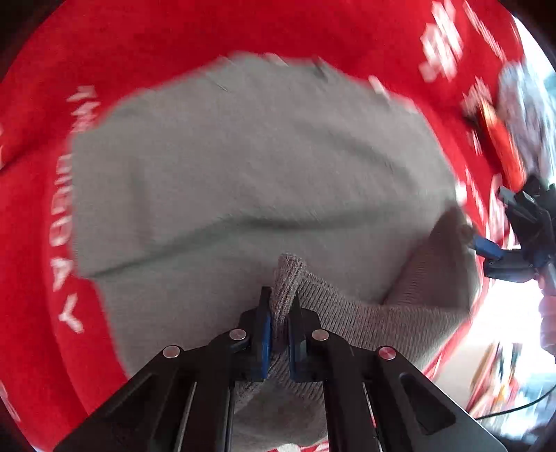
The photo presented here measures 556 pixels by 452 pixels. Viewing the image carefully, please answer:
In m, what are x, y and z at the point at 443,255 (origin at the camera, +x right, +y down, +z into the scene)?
(0.152, 0.016, 0.154)

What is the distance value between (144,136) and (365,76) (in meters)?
0.355

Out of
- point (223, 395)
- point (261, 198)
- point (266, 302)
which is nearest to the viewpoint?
point (223, 395)

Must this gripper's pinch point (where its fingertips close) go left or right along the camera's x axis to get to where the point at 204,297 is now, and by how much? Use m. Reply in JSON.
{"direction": "left", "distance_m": 0.050}

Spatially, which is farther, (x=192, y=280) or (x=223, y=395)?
(x=192, y=280)

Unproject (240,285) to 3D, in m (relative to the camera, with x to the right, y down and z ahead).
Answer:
(-0.026, 0.033, 0.141)

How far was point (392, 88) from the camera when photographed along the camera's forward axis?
0.971ft

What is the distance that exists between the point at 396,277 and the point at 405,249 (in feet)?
0.107

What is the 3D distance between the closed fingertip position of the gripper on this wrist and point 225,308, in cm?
3.9

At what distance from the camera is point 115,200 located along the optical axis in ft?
0.416

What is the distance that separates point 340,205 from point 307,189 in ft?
0.101

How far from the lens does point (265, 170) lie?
161mm

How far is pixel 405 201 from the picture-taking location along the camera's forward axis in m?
0.192

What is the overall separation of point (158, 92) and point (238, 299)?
0.736ft

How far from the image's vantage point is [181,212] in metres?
0.138

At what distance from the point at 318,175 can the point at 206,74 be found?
0.574 ft

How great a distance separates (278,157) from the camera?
168 mm

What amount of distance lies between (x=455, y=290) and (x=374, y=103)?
25.0 cm

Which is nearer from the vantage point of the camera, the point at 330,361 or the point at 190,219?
the point at 330,361

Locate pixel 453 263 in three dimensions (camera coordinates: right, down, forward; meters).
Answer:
(0.162, 0.024, 0.148)

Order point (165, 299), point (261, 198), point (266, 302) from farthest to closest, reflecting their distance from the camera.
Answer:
1. point (261, 198)
2. point (165, 299)
3. point (266, 302)

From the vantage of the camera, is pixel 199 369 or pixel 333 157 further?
pixel 333 157

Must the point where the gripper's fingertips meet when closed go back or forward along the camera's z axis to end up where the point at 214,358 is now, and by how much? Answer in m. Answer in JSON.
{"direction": "back", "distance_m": 0.069}

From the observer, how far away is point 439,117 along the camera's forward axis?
36.7cm

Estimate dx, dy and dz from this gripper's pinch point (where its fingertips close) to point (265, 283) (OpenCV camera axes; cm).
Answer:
(-0.9, -0.3, 1.4)

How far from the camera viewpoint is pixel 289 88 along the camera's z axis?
204mm

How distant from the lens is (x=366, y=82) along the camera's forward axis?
0.253 m
